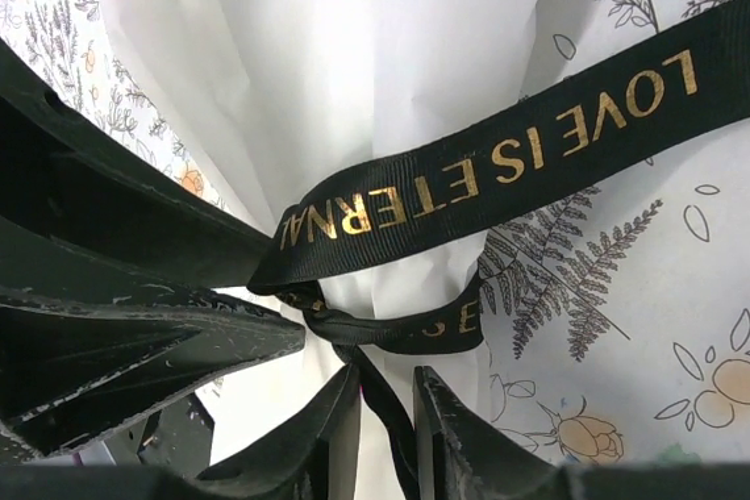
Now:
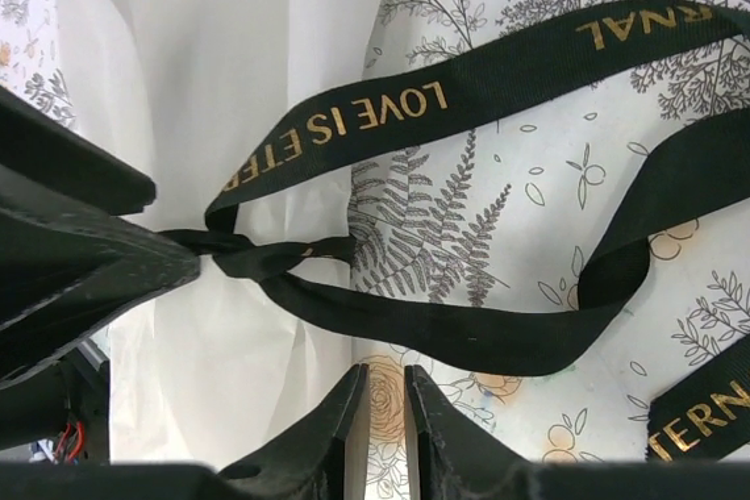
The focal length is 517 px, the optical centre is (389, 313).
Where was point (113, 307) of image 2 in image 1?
moved
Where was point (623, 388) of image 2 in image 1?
out of view
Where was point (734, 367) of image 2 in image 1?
out of view
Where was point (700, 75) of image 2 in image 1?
out of view
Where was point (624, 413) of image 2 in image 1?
out of view
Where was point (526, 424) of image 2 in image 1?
out of view
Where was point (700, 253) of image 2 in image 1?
out of view
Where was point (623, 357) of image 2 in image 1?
out of view
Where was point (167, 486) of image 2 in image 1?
on the gripper
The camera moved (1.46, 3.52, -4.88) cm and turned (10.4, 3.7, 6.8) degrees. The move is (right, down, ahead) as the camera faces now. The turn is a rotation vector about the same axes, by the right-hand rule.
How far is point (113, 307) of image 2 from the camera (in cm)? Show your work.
Match in image 1: it moved, so can't triangulate
Depth ≈ 17.5 cm
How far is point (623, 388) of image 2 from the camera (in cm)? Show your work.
Match in image 1: out of view, so can't triangulate
Depth ≈ 17.3 cm
